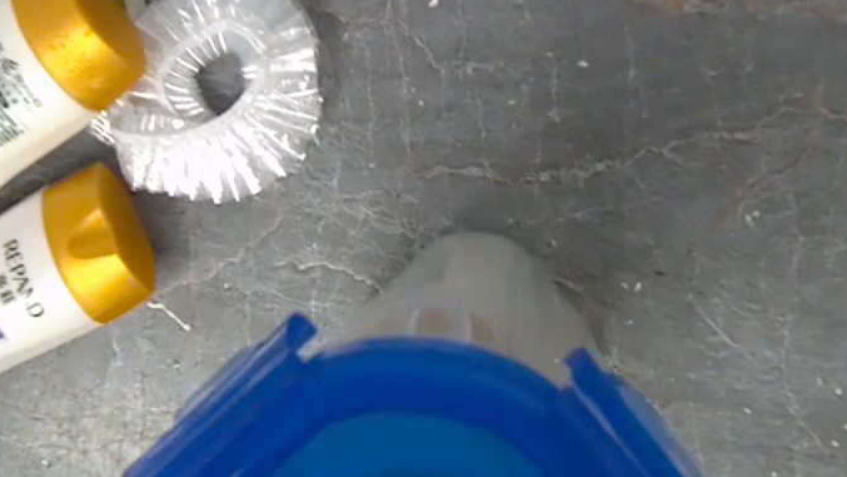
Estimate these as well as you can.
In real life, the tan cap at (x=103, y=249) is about 4.1 cm long.
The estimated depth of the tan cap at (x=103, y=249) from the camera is 24.3 cm.
